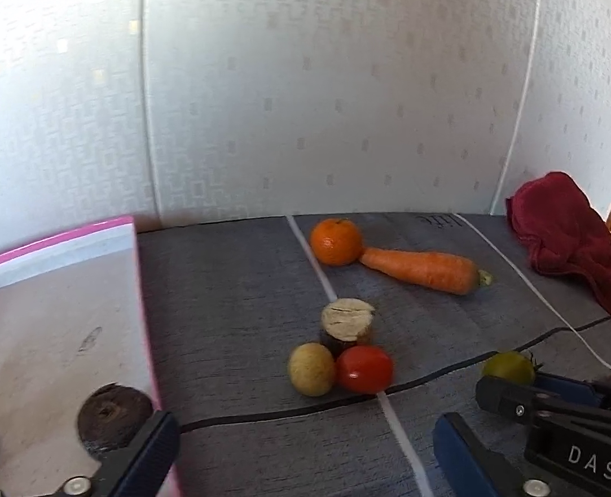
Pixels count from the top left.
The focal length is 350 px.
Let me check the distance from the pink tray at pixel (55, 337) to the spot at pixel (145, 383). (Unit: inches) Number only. 3.5
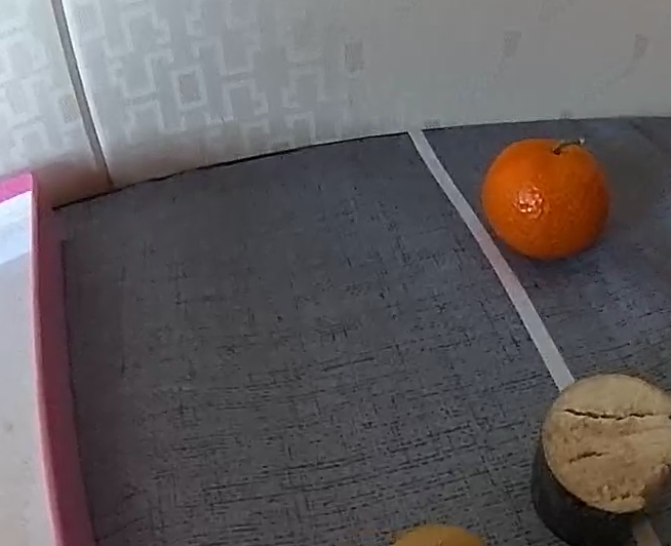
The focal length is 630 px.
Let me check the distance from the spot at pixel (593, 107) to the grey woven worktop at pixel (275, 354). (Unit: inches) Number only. 7.4
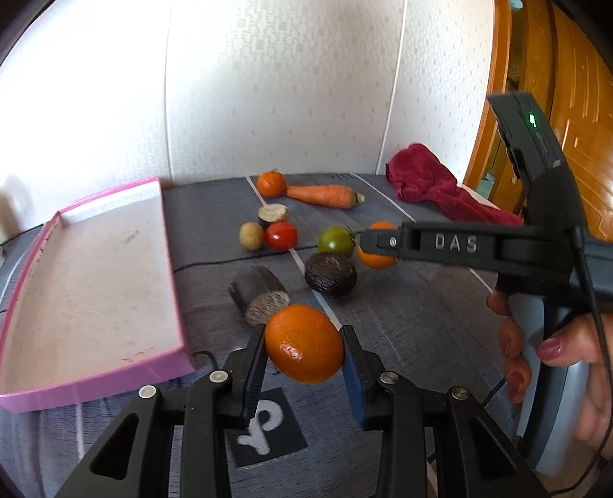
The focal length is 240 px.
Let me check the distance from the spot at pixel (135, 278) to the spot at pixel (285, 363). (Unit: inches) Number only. 6.6
